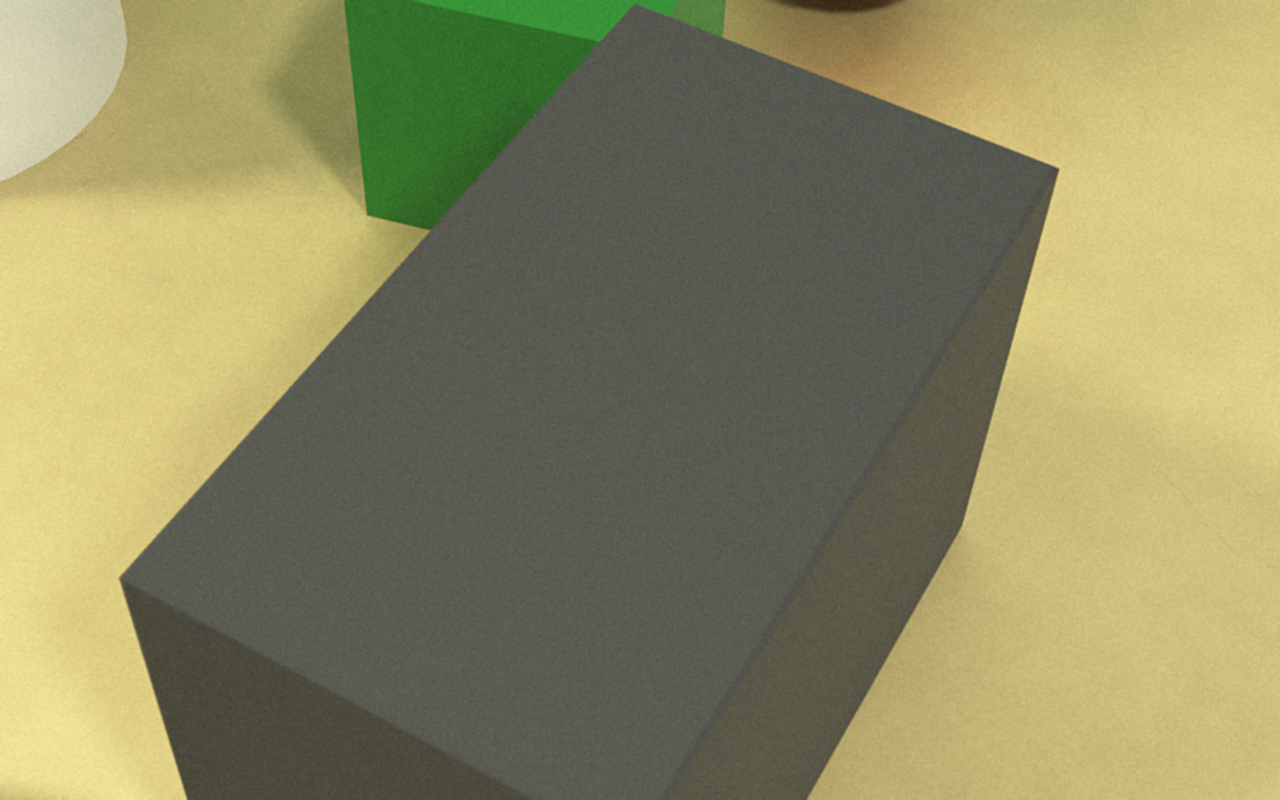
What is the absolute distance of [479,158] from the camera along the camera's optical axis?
14.11 inches

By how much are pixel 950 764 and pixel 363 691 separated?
125mm

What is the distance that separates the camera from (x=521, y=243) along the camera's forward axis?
0.257m

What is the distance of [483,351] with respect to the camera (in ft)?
0.802

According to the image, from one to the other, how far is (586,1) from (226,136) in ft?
0.310

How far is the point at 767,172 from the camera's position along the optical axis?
0.267 m

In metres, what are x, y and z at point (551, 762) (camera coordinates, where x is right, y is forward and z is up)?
(-0.009, 0.208, -0.039)

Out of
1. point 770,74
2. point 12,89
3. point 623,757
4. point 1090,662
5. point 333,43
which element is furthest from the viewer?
point 333,43

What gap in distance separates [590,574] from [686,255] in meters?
0.052

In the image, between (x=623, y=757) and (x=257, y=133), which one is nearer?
(x=623, y=757)

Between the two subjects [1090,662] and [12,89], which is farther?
[12,89]

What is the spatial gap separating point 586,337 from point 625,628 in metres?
0.044

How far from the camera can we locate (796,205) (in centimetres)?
26.3

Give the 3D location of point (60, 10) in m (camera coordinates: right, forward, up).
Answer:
(-0.110, 0.371, 0.074)

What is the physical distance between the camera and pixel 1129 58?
41.7 centimetres

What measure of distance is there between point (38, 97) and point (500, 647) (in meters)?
0.207

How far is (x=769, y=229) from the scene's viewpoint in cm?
26.0

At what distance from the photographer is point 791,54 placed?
414 mm

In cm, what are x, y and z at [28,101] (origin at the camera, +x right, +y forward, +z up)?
(-11.7, 37.5, 5.7)

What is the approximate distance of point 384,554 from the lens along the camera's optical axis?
8.84 inches

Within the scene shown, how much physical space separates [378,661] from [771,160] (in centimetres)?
9.4

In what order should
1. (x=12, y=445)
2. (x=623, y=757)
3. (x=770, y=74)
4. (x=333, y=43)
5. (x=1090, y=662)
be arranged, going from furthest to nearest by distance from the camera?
(x=333, y=43), (x=12, y=445), (x=1090, y=662), (x=770, y=74), (x=623, y=757)
